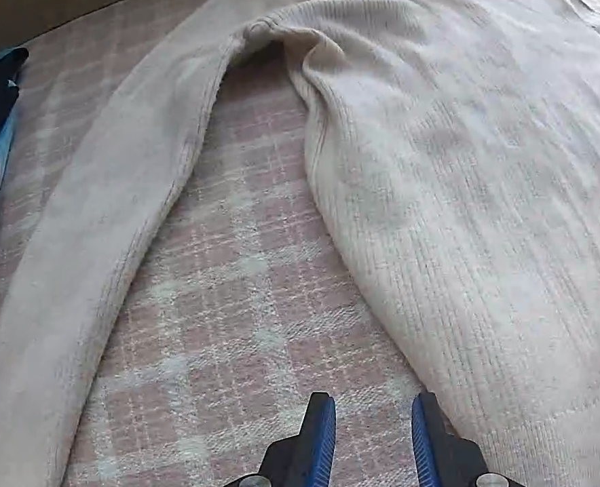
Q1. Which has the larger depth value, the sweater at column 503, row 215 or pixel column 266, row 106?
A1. It would be pixel column 266, row 106.

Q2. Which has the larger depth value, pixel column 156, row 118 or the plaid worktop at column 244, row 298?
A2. It would be pixel column 156, row 118.

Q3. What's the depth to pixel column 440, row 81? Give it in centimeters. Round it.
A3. Approximately 26 centimeters.

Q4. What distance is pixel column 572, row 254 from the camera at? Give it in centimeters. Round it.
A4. 19 centimeters from the camera.

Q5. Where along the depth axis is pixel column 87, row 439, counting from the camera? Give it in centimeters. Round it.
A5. 17 centimeters, roughly.

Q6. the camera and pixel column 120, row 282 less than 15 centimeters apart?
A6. No.

